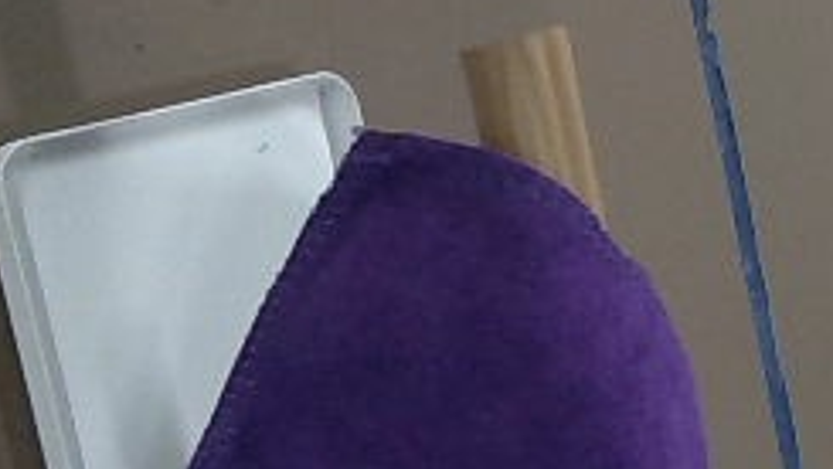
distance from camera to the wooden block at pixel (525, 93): 0.27 m
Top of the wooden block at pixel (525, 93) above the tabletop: 0.14 m
